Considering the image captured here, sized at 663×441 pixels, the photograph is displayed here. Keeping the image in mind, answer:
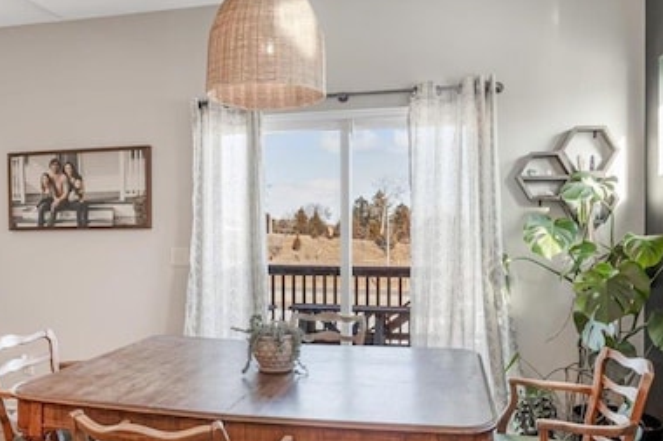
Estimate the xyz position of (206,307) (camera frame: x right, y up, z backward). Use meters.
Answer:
(-0.82, -0.58, -3.74)

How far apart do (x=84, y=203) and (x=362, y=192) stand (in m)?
2.02

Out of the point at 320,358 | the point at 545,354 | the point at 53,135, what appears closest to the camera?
the point at 320,358

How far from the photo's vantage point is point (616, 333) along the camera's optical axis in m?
3.25

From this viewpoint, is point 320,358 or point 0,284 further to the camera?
point 0,284

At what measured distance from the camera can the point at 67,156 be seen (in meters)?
4.16

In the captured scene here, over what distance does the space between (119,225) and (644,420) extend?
3.46m

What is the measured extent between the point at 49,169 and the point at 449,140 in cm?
287

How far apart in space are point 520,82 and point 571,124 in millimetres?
392

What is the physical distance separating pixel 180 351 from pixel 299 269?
142 centimetres

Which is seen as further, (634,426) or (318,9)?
(318,9)

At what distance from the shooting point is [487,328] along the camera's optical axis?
11.3ft

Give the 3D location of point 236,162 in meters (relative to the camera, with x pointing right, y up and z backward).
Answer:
(-0.63, 0.38, -3.80)

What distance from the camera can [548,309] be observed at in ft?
11.6

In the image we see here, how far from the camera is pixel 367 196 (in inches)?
150

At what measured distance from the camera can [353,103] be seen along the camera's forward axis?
3.77m

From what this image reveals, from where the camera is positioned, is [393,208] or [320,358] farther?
[393,208]

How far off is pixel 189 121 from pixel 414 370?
2524 mm

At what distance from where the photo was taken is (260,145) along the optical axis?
376 cm

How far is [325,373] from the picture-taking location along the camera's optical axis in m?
2.20

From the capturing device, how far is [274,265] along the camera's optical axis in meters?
3.92

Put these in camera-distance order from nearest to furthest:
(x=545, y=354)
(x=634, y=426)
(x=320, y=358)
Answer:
(x=634, y=426), (x=320, y=358), (x=545, y=354)

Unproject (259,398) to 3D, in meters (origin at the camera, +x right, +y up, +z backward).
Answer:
(-0.24, -0.59, -1.86)
